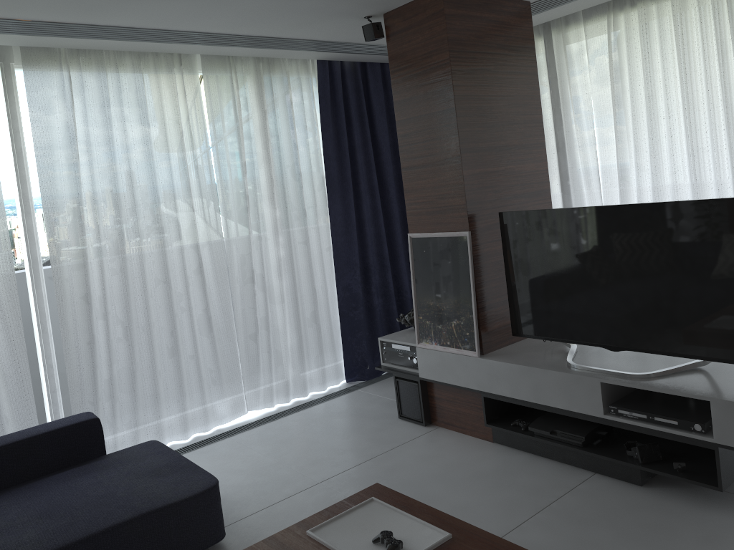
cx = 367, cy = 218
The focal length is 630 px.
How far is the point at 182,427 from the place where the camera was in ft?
13.6

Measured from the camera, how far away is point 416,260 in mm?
3859

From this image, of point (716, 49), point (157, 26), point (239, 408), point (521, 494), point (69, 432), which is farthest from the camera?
point (239, 408)

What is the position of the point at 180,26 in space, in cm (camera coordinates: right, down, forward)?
(-107, -109, 361)

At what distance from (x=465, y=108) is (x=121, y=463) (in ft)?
8.41

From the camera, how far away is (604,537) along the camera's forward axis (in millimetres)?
2543

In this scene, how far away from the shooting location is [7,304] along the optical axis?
362cm

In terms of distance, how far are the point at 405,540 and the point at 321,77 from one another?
12.0ft

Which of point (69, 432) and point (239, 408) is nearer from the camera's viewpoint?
point (69, 432)

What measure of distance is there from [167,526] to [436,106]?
97.4 inches

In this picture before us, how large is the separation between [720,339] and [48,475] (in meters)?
3.17

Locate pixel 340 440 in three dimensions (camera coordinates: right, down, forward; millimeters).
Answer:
(-160, 1358, 3879)

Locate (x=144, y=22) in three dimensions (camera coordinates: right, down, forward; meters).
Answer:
(-1.21, -1.07, 3.45)

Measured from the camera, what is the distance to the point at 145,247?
411 centimetres

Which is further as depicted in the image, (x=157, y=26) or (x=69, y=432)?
(x=157, y=26)

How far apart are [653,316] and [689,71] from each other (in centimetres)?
184

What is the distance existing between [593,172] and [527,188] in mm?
963

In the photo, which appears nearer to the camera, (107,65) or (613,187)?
(107,65)

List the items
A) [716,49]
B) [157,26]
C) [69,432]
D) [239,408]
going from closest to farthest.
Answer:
1. [69,432]
2. [157,26]
3. [716,49]
4. [239,408]

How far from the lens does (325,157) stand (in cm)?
496

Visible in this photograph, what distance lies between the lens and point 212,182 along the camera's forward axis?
437 cm

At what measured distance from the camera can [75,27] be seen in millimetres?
3377

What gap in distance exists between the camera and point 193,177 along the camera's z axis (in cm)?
430
